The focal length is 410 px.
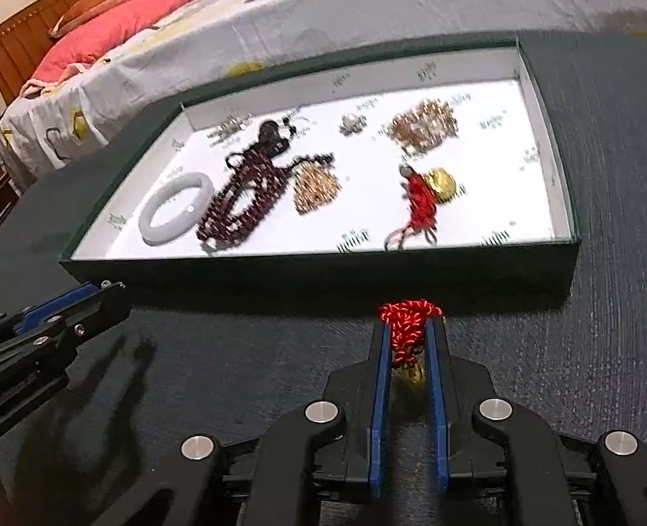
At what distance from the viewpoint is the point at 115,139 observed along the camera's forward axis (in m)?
0.534

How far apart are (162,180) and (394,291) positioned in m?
0.269

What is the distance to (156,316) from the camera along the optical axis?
23.5cm

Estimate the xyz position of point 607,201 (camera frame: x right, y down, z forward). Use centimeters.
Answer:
(14.6, -3.1, 17.1)

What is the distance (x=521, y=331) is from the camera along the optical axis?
0.149 metres

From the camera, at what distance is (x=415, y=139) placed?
0.255 meters

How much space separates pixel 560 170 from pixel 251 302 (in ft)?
0.553

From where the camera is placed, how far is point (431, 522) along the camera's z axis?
11.7cm

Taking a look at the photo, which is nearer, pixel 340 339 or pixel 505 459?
pixel 505 459

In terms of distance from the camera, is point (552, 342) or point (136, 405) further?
point (136, 405)

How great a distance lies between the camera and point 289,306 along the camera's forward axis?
203 millimetres

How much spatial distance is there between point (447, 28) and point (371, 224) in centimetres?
35.5

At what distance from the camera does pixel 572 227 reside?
132 millimetres

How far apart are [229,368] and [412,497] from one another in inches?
4.14

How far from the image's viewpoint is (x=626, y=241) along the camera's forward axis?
153 mm

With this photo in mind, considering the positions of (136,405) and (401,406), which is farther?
(136,405)

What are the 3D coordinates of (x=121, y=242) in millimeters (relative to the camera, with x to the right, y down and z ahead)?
(-169, -13, 307)

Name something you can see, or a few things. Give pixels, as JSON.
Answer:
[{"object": "red knotted cord", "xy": [409, 324]}]
